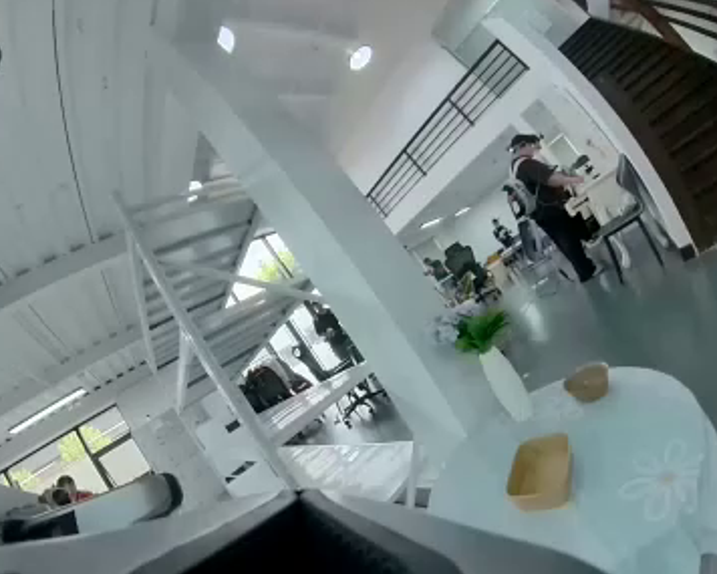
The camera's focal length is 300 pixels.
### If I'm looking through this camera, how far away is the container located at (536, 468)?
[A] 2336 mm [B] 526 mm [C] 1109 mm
[B] 526 mm

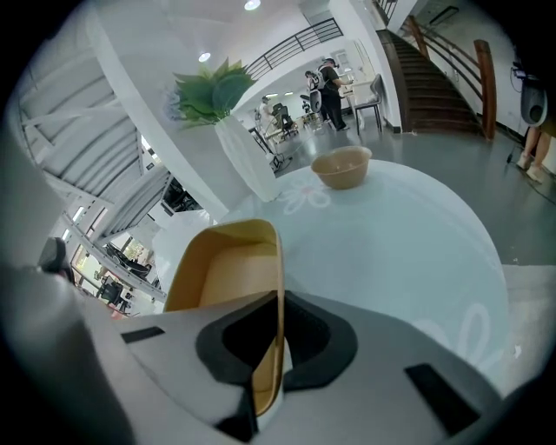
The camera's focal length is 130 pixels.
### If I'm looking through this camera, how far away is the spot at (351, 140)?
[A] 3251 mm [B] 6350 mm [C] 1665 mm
[C] 1665 mm

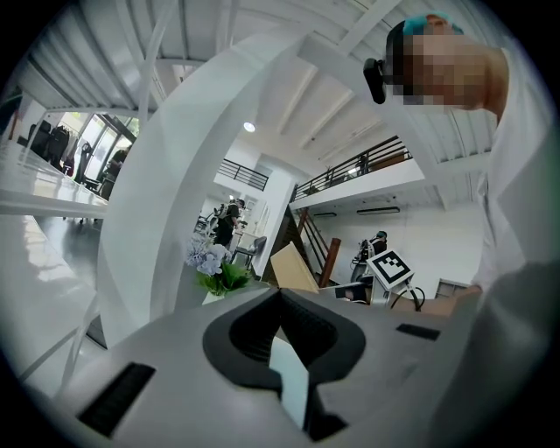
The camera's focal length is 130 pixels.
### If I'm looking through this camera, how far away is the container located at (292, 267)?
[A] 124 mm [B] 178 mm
[B] 178 mm

